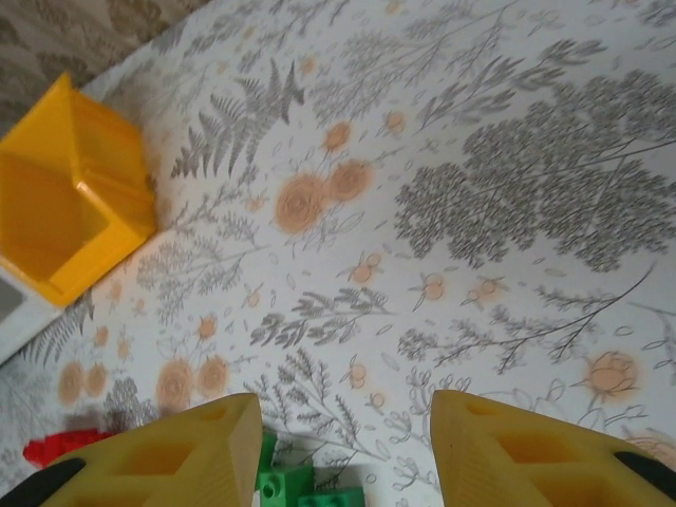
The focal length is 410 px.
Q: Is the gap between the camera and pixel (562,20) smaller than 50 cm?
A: yep
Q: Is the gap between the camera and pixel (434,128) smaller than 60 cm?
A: yep
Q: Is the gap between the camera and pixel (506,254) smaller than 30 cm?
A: yep
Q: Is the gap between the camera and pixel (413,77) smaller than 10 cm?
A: nope
